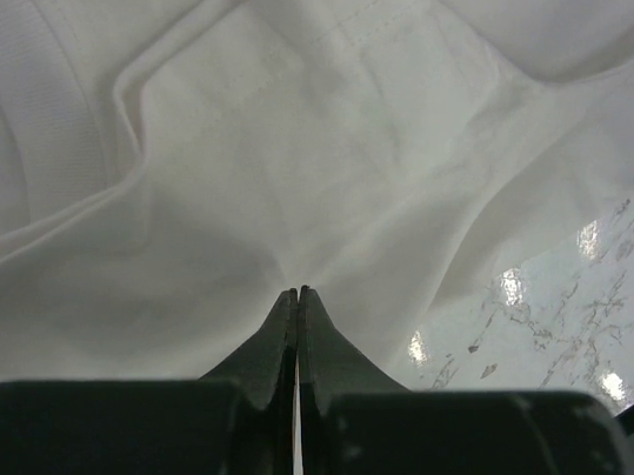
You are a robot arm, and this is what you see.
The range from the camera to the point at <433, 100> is 144 millimeters.
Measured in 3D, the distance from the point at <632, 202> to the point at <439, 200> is 121 millimeters.
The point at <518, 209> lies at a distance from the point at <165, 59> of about 139 millimeters.
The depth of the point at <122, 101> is 117 millimeters.
